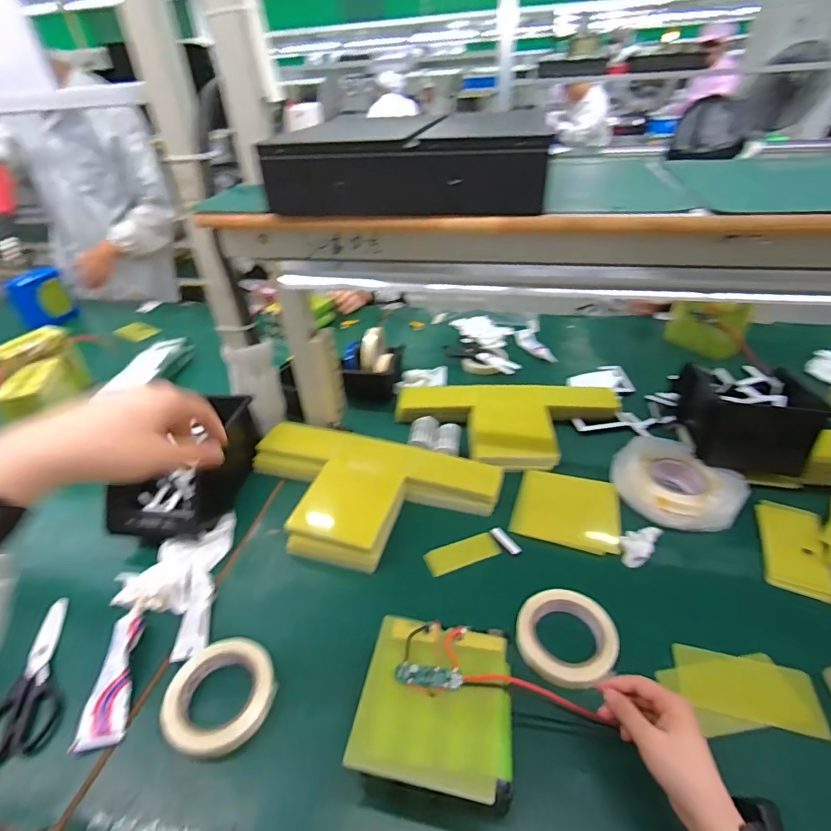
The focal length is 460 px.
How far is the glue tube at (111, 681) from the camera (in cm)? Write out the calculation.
Edge pixels: (136, 606), (85, 752)
Actual span ≈ 18.4 cm
Span in the image = √((136 - 85)² + (752 - 606)²) = 155 px
Distance from the camera = focal length × actual span / span in the image = 460 × 18.4 / 155 = 54.6 cm
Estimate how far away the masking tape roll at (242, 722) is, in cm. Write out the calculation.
Edge pixels: (217, 641), (217, 758)
Actual span ≈ 13.1 cm
Span in the image = 758 - 641 = 117 px
Distance from the camera = focal length × actual span / span in the image = 460 × 13.1 / 117 = 51.5 cm
